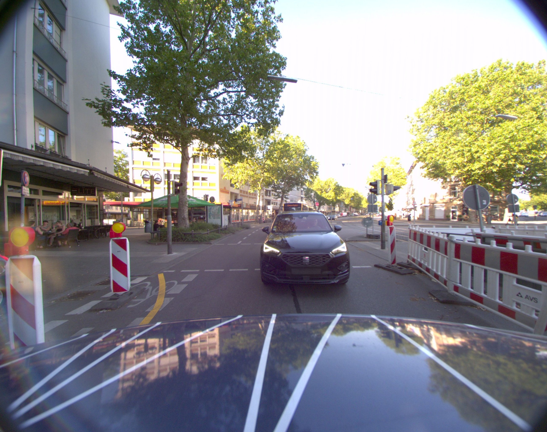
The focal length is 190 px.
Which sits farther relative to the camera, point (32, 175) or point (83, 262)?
point (32, 175)

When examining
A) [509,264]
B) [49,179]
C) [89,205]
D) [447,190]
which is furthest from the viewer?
[447,190]

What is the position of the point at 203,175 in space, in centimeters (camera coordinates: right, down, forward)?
(-1160, -705, 3154)

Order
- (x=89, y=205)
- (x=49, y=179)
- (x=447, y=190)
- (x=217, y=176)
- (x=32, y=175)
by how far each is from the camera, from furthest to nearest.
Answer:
1. (x=447, y=190)
2. (x=217, y=176)
3. (x=89, y=205)
4. (x=49, y=179)
5. (x=32, y=175)

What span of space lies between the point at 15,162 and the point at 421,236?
12.5m

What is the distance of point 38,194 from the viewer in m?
9.72

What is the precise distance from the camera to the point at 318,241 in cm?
431

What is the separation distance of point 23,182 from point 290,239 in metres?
7.48

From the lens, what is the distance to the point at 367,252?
7.92 m

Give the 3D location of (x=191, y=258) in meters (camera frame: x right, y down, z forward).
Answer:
(-3.32, 1.60, 7.66)

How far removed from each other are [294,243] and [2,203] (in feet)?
40.5

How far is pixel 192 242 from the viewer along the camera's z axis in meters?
10.3

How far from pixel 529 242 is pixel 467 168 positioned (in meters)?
34.1

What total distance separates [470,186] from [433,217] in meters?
16.2

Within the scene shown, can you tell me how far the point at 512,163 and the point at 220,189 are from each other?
41975mm

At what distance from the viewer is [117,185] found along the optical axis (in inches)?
448

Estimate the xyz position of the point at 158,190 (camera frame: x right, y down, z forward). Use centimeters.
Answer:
(-1783, -423, 2947)

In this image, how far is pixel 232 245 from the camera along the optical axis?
10.4m

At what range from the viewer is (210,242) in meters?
10.7

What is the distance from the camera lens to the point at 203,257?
769cm

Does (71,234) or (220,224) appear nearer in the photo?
(71,234)

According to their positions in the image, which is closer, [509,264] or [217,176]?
[509,264]

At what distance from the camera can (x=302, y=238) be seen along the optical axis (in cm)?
441
